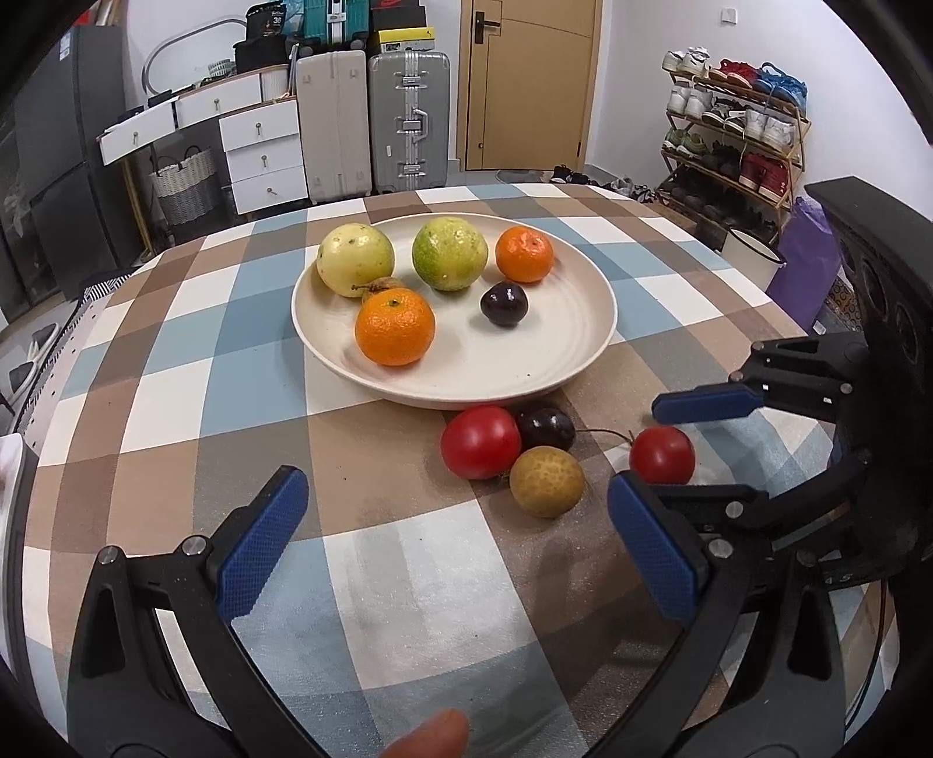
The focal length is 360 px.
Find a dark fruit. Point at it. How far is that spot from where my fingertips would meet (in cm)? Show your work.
Where the fingertips would meet: pixel (455, 459), depth ~ 13.1 cm
Dark fruit: pixel (503, 304), depth ~ 23.3 cm
Ahead = object depth - fingertip depth = 23.3 - 13.1 = 10.2 cm
Right of the fingertips ~ 3.1 cm
Down from the fingertips ~ -7.5 cm
Total distance = sqrt(ahead**2 + right**2 + down**2) = sqrt(10.2**2 + 3.1**2 + (-7.5)**2) = 13.0 cm
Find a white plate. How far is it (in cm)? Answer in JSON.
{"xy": [474, 361], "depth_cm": 22.5}
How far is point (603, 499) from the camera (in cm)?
16.2
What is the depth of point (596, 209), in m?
0.453
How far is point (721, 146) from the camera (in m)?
1.192
